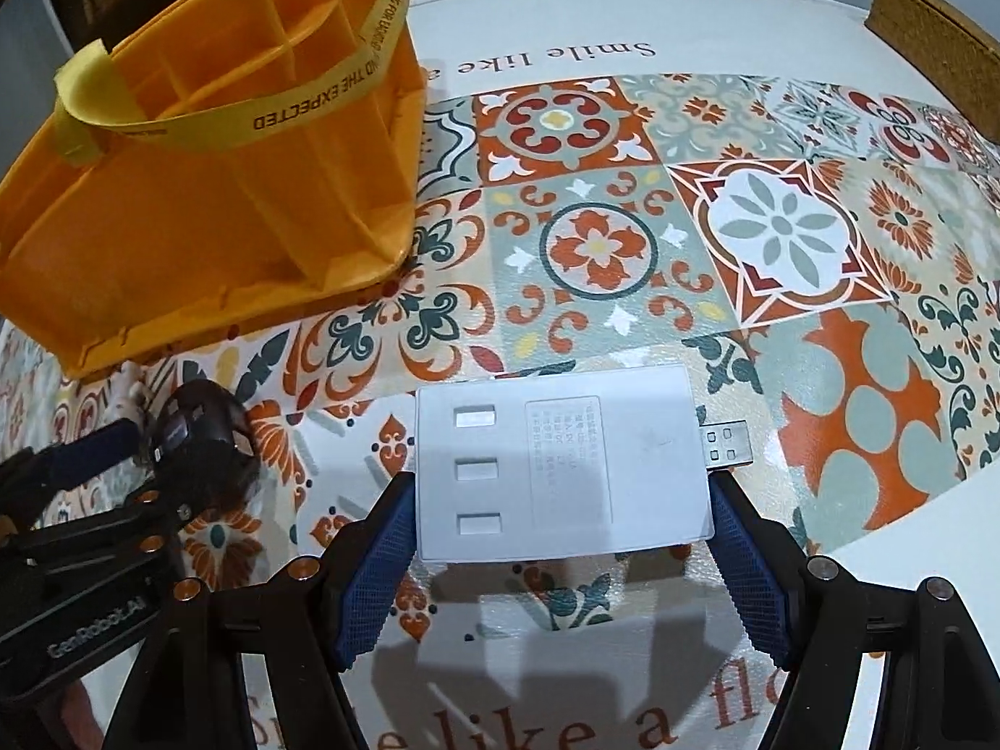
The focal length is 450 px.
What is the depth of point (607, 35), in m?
0.287
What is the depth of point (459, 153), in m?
0.221
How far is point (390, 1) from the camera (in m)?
0.152
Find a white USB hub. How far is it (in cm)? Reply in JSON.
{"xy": [556, 462], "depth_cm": 10.9}
